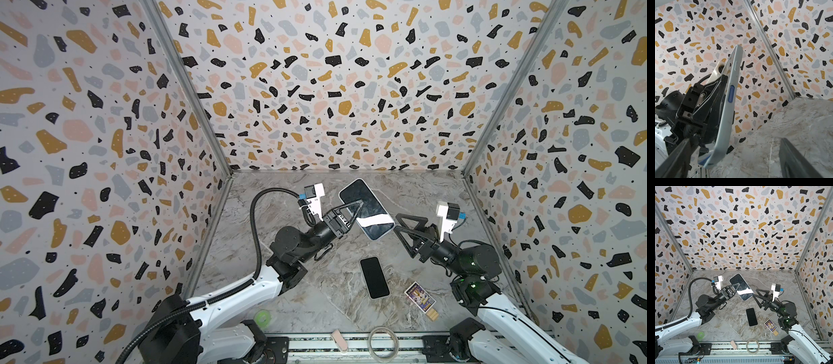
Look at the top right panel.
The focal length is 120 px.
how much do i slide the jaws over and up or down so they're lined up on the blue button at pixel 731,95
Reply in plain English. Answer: You'd go 5 millimetres left and 14 millimetres up.
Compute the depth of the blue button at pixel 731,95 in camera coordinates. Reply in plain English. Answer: The depth is 125 millimetres.
